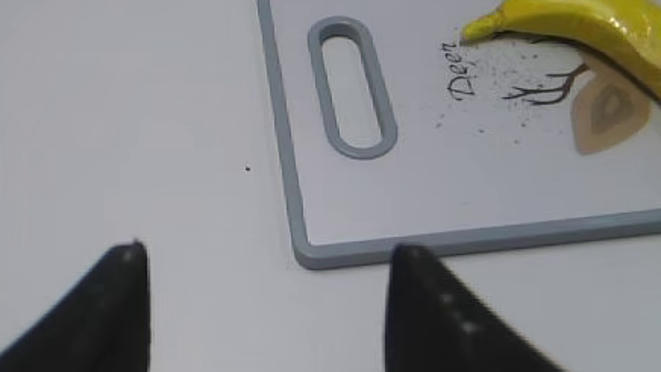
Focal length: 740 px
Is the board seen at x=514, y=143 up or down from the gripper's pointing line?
down

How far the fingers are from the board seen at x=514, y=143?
322 mm

